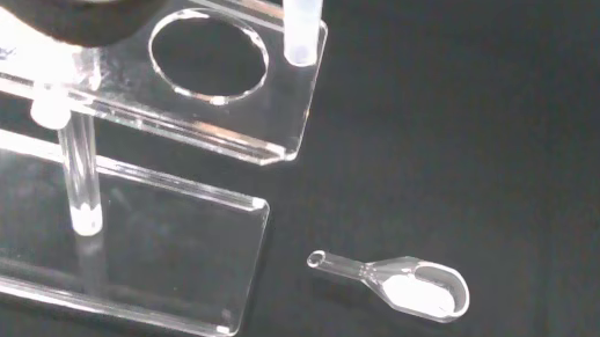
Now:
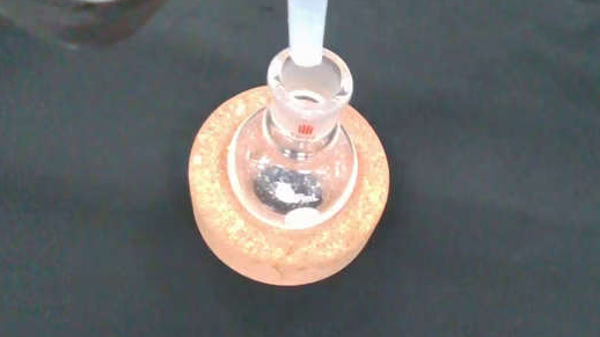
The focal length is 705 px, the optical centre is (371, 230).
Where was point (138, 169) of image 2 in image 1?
out of view
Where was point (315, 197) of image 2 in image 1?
out of view
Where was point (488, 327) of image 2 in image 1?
out of view
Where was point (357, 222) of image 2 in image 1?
out of view
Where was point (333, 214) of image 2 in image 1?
out of view
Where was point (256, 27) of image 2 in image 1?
out of view
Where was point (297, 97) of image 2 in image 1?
out of view
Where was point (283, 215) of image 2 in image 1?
out of view
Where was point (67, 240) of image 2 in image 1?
out of view
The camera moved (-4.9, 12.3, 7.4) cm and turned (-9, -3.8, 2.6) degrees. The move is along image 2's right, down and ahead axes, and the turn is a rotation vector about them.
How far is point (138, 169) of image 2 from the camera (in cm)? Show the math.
Match in image 1: out of view, so can't triangulate
Depth by eye ~ 29.4 cm
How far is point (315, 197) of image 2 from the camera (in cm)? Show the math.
Match in image 1: out of view, so can't triangulate
Depth by eye ~ 26.8 cm
